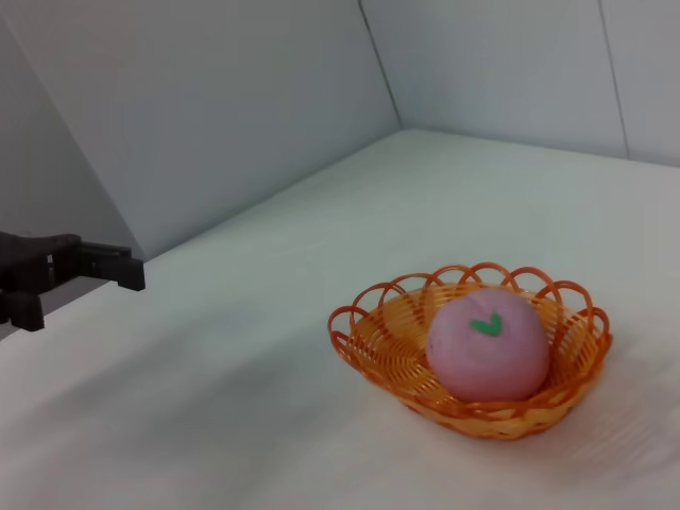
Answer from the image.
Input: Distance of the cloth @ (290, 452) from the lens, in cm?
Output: I'd need a view that shows the cloth, and this one doesn't.
